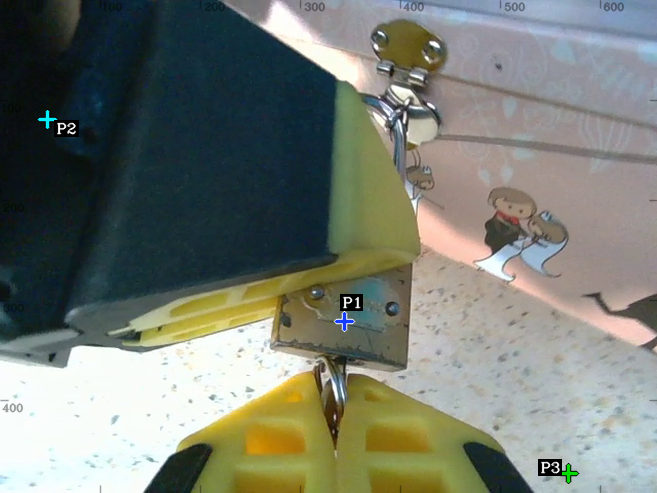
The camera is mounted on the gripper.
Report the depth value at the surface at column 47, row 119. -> 55mm
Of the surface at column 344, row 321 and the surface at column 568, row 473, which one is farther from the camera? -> the surface at column 568, row 473
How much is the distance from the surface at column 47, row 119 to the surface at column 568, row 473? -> 179mm
